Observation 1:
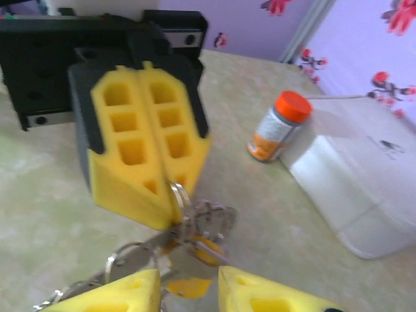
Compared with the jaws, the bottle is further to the right in the image.
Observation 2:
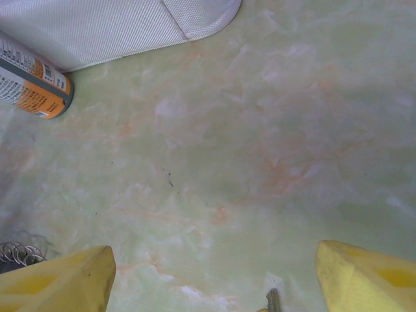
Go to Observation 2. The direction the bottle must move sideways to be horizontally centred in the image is right.
